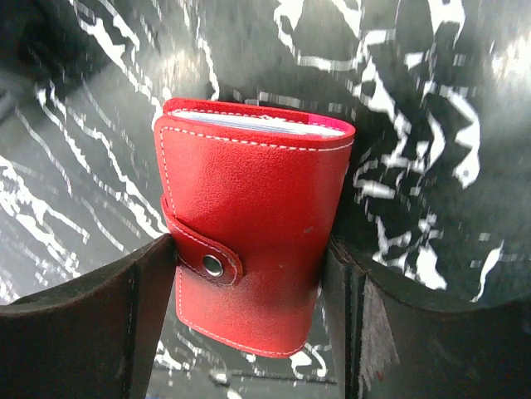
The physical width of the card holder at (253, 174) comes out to 66 millimetres.
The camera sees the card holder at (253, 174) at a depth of 105 millimetres.
